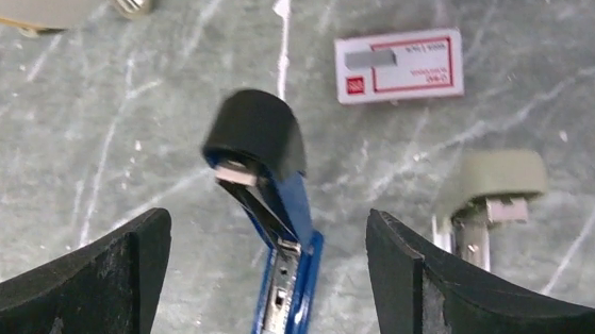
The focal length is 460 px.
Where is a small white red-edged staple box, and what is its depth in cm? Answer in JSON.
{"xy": [397, 67], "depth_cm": 25.8}
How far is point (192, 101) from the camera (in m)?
0.307
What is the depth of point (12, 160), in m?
0.346
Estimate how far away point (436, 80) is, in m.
0.253
